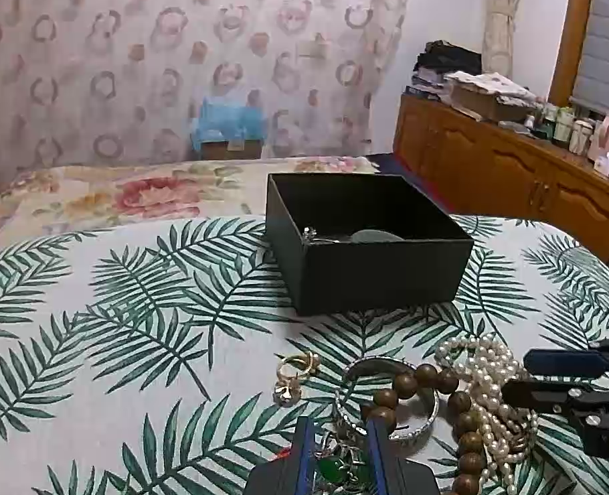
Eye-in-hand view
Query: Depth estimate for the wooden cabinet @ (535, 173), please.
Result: From where the picture was taken, the wooden cabinet @ (535, 173) is about 1.43 metres away.
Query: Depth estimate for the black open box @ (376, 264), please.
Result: From where the picture was taken, the black open box @ (376, 264) is about 0.27 metres away.
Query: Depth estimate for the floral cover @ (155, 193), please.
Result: From where the picture was taken, the floral cover @ (155, 193) is about 1.19 metres away.
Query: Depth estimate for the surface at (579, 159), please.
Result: From where the picture was taken, the surface at (579, 159) is about 1.40 metres away.
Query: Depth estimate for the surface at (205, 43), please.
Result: From where the picture was taken, the surface at (205, 43) is about 1.86 metres away.
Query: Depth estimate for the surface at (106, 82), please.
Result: From where the picture was taken, the surface at (106, 82) is about 1.77 metres away.
